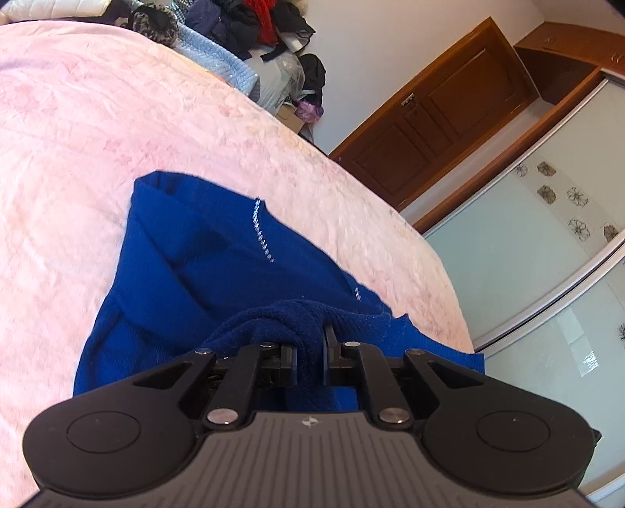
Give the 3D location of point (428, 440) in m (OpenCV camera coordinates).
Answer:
(0.025, 0.038, 0.049)

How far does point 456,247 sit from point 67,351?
1465 millimetres

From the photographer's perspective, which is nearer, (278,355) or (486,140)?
(278,355)

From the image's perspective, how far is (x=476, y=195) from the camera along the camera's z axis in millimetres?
1334

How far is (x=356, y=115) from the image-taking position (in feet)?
7.018

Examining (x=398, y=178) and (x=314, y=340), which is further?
(x=398, y=178)

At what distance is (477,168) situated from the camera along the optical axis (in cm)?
208.9

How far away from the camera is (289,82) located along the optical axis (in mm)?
1580

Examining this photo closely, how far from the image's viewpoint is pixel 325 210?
0.512 m

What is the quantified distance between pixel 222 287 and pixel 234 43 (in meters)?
1.559

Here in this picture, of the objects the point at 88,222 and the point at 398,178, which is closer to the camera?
the point at 88,222

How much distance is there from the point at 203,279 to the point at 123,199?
11.1cm

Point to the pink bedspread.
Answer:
(70, 129)

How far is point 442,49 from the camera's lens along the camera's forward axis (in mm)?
1677

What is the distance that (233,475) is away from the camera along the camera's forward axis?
4.1 cm

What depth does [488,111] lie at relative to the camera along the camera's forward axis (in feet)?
6.438

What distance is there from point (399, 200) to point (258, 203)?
2.531 metres

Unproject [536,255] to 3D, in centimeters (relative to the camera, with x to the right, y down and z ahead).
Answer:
(91.2, -1.6, 90.0)
